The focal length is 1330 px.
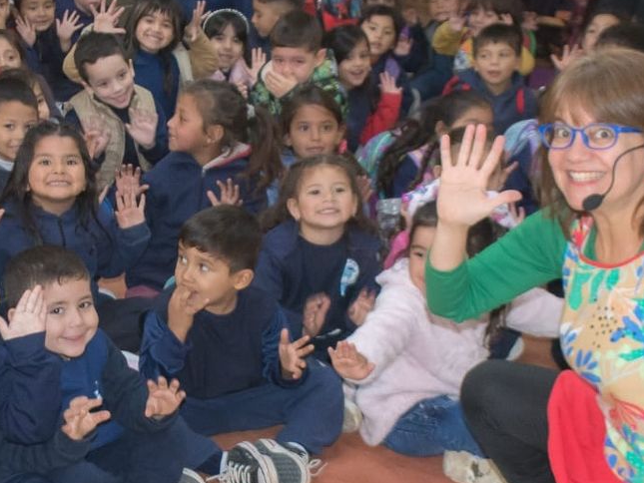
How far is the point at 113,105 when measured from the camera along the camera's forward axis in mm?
4618

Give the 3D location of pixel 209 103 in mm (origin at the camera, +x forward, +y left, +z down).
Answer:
(4297, 361, -442)

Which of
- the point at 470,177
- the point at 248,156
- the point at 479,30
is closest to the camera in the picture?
the point at 470,177

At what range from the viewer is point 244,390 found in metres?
3.40

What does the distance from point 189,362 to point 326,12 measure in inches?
124

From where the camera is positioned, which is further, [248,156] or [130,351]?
[248,156]

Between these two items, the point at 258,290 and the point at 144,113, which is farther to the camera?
the point at 144,113

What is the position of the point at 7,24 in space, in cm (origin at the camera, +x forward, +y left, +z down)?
(558, 130, -90)

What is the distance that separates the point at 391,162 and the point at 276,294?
1.10 meters

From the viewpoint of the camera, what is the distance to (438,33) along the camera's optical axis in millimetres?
6095

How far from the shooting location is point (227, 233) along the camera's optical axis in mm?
3177

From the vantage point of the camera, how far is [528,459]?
2.62 meters

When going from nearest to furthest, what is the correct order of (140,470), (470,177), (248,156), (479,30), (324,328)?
1. (470,177)
2. (140,470)
3. (324,328)
4. (248,156)
5. (479,30)

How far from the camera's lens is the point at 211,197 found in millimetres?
4158

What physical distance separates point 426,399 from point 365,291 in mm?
437

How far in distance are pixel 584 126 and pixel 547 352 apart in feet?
6.22

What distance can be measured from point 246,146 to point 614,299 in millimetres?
2250

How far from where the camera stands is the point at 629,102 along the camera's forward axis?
7.21 ft

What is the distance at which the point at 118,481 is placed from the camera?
2842 mm

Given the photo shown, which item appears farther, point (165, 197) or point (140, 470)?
point (165, 197)

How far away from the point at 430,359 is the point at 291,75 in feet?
5.91

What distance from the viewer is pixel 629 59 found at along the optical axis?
7.33 ft

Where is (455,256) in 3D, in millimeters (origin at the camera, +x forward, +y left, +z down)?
(2352, -237, 28)
